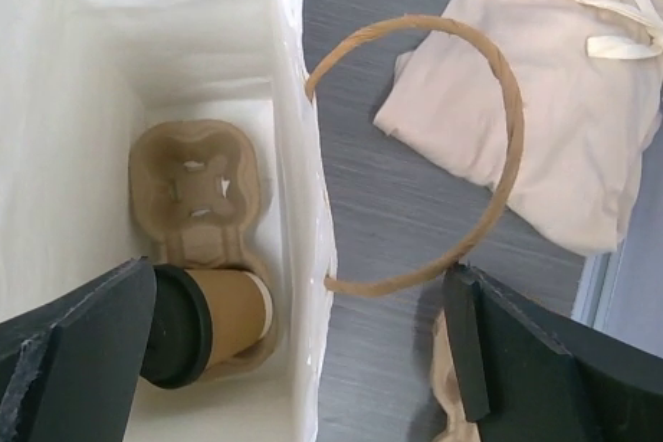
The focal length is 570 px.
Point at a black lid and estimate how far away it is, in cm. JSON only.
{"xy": [180, 343], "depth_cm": 38.0}
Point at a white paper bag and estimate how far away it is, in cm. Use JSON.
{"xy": [97, 25], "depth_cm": 31.6}
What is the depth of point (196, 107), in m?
0.52
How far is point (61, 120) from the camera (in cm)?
31.5
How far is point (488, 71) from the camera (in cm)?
50.2
